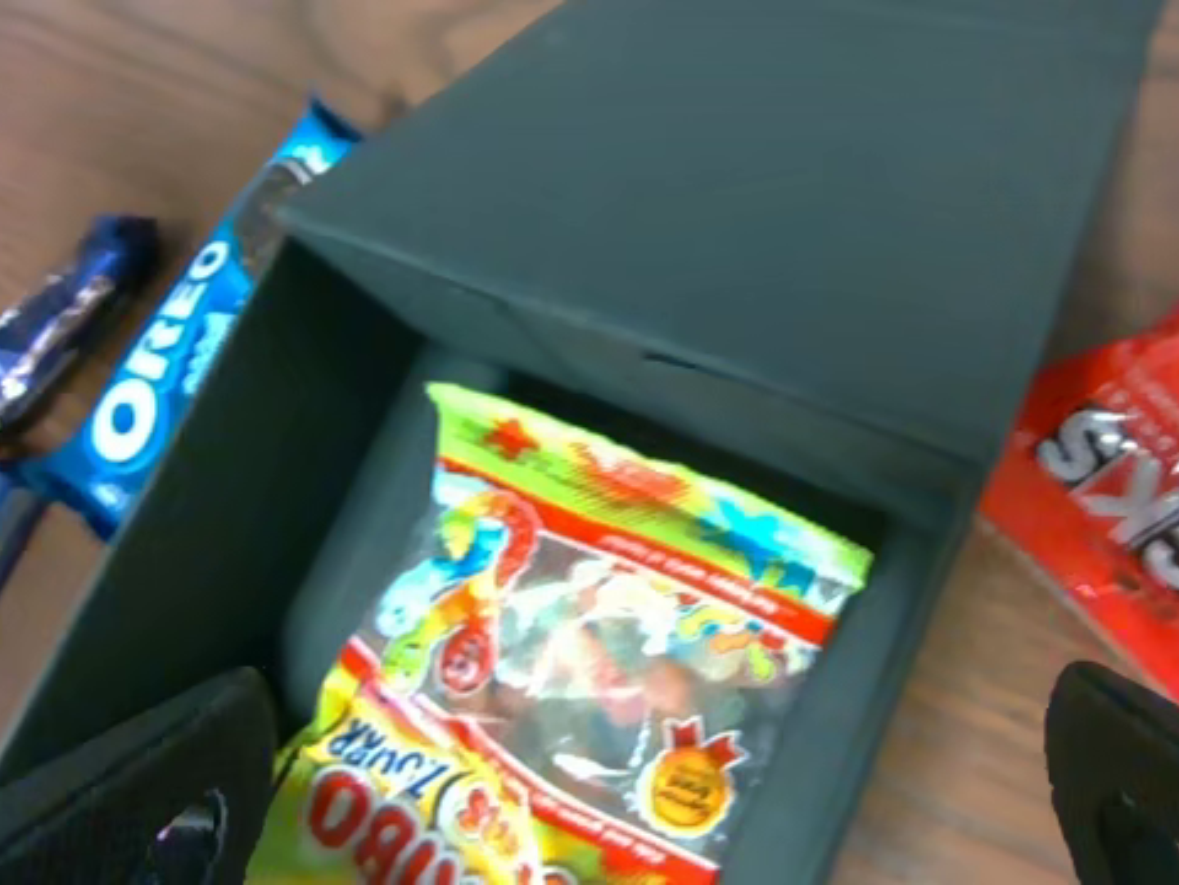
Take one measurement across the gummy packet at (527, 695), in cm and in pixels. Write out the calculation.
Real span ≈ 12.7 cm
Edges: (359, 629), (752, 784)
Apparent span = √((752 − 359)² + (784 − 629)²) = 422 px
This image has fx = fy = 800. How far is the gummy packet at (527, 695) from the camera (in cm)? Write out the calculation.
Depth = focal length × real span ÷ apparent span = 800 × 12.7 ÷ 422 = 24.1 cm
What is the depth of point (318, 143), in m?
0.286
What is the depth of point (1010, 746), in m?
0.208
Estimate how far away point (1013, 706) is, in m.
0.210
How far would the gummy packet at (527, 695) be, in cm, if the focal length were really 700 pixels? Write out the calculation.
Depth = focal length × real span ÷ apparent span = 700 × 12.7 ÷ 422 = 21.1 cm
